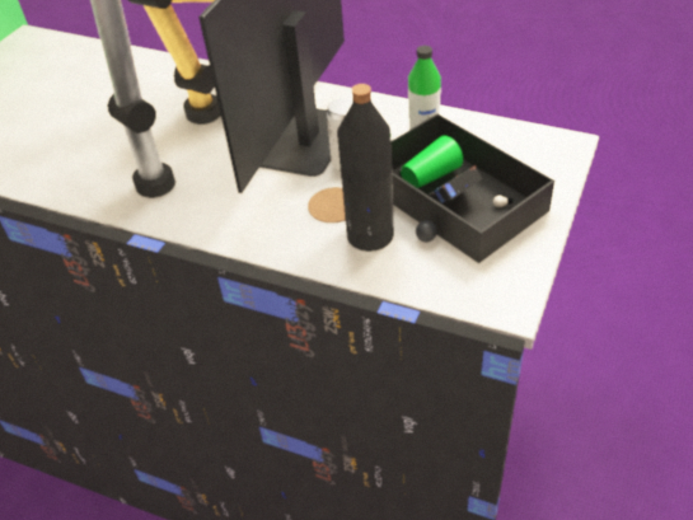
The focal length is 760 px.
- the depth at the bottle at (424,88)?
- Roughly 1.49 metres.
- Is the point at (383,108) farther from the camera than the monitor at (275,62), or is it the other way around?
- The point at (383,108) is farther.
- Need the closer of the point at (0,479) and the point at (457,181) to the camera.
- The point at (457,181) is nearer.
